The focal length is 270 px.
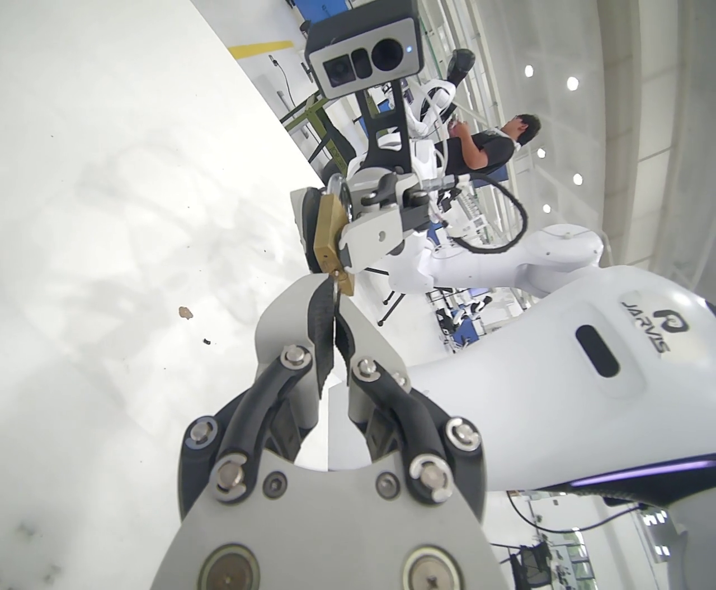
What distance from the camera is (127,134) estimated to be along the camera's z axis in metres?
0.252

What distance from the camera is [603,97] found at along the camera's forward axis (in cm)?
322.9

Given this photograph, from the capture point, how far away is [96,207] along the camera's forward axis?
20.6 cm

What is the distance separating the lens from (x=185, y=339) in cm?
23.8

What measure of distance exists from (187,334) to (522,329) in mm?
435

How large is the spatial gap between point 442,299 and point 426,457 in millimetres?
5915

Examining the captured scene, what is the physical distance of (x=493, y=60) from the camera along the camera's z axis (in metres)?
4.170

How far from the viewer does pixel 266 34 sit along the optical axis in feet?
9.257

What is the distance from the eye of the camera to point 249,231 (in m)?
0.375

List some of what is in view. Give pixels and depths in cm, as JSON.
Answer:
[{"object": "small brown crumb", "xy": [184, 313], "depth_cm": 24.5}, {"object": "key", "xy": [336, 289], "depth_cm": 12.6}, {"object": "lock", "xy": [326, 234], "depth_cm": 11.8}]

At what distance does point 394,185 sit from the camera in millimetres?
157

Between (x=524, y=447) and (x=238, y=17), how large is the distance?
3.713m

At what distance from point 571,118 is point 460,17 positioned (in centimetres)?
232.2

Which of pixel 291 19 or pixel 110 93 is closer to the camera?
pixel 110 93

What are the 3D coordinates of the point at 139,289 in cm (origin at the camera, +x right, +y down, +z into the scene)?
(-16.5, -0.7, 21.6)

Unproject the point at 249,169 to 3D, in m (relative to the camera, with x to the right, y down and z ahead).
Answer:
(-0.145, -0.209, 0.429)

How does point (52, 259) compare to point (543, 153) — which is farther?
point (543, 153)

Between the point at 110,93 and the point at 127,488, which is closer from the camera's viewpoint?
the point at 127,488
